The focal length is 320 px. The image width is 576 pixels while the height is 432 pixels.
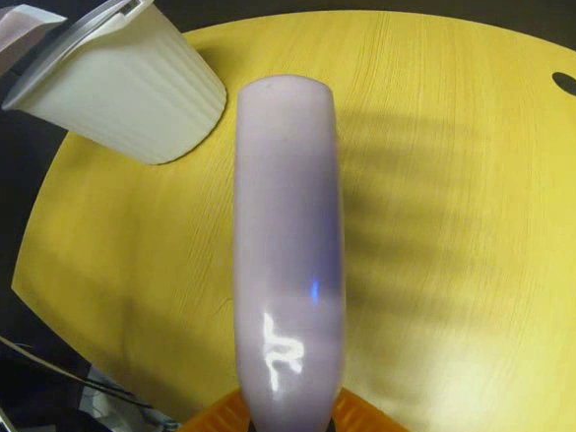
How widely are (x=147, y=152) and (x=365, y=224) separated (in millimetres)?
285

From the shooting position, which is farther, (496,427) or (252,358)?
(496,427)

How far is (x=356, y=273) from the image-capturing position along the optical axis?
279 millimetres

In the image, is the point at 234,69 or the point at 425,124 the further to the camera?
the point at 234,69

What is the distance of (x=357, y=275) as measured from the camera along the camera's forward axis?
278 mm

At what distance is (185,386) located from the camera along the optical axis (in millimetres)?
301

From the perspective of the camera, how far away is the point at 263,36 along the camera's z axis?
445 millimetres

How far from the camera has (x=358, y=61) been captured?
1.188ft

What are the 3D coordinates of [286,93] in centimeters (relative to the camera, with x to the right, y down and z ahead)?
(-0.1, -5.6, 11.9)

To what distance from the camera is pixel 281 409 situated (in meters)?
0.084

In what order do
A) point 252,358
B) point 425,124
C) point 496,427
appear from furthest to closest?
point 425,124 > point 496,427 > point 252,358

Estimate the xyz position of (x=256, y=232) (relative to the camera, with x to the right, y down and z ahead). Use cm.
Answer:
(-1.0, 0.6, 10.5)

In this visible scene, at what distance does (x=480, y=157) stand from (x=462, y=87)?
112 millimetres

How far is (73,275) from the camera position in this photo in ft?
1.408

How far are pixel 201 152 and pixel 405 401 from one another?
0.399 metres

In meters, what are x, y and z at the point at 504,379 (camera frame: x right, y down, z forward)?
(0.200, 0.156, 0.198)

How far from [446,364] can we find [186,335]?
0.908ft

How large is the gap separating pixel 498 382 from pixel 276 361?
0.822 ft

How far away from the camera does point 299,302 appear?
0.095 m

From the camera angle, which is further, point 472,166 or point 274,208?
point 472,166

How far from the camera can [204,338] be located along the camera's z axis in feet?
1.021

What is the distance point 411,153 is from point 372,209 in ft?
0.262

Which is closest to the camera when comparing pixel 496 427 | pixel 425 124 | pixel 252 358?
pixel 252 358
